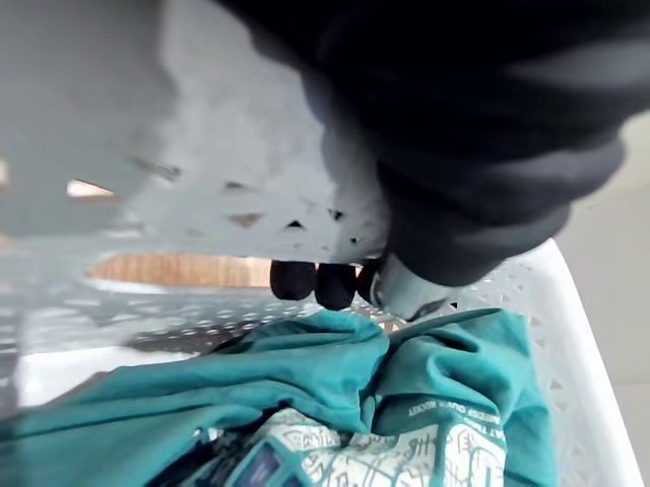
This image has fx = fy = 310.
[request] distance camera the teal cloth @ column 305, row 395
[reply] ~133mm
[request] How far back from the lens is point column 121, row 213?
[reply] ~61mm
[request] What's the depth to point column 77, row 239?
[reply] ~67mm
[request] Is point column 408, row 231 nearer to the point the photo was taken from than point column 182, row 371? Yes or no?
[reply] yes
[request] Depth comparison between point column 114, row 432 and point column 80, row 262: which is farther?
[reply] point column 114, row 432
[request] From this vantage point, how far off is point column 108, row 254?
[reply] ~74mm
